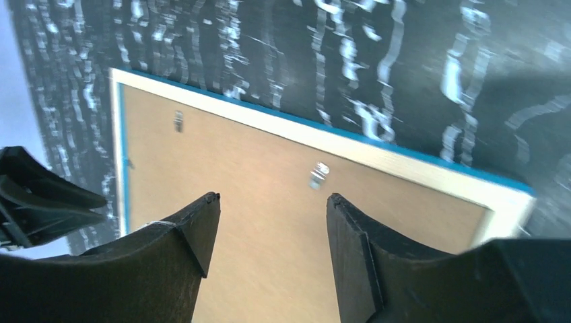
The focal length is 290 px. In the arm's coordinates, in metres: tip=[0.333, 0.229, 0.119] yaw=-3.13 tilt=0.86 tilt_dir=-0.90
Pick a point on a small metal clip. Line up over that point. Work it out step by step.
Small metal clip: at (320, 171)
Spot straight below the gripper: (346, 163)
Error right in the picture ≈ -0.022 m
Error up in the picture ≈ -0.011 m
Picture right, in the arm's axes = (cos(yaw), sin(yaw)) = (cos(-3.13), sin(-3.13)) = (-1.000, -0.012)
Picture up, in the arm's axes = (-sin(yaw), cos(yaw)) = (0.012, -1.000)
Move = error right × picture right + error up × picture up = -0.022 × (-1.000, -0.012) + (-0.011) × (0.012, -1.000) = (0.022, 0.011) m
Target = tip + move = (0.333, 0.229) + (0.022, 0.011) = (0.355, 0.240) m
Length of the move = √(0.022² + 0.011²) = 0.025 m
Lined up to begin with (within 0.02 m)? 0.025 ≥ 0.02, so no
